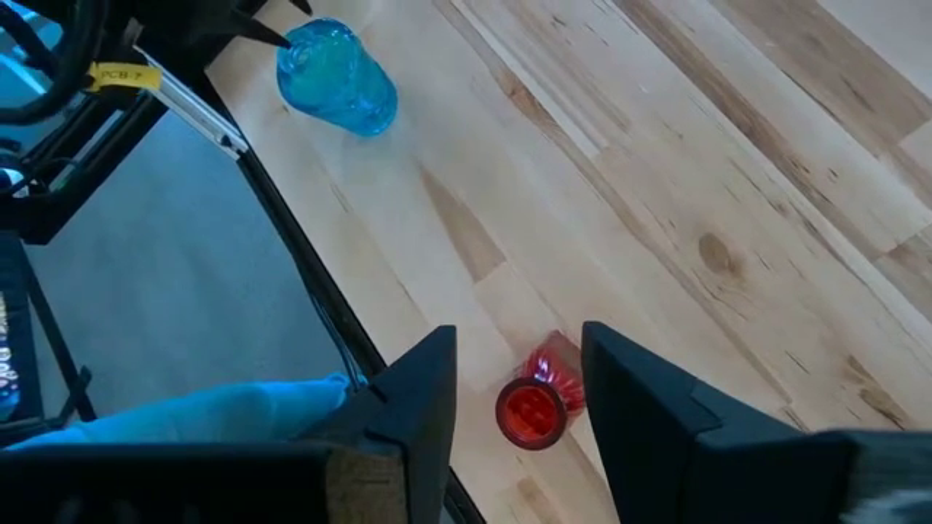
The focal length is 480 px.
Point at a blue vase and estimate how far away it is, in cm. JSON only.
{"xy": [335, 85], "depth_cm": 33.6}
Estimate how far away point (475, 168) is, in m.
0.38
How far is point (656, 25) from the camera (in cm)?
34.4
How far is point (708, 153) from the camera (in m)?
0.33
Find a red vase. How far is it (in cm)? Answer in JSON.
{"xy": [542, 399], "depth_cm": 24.3}
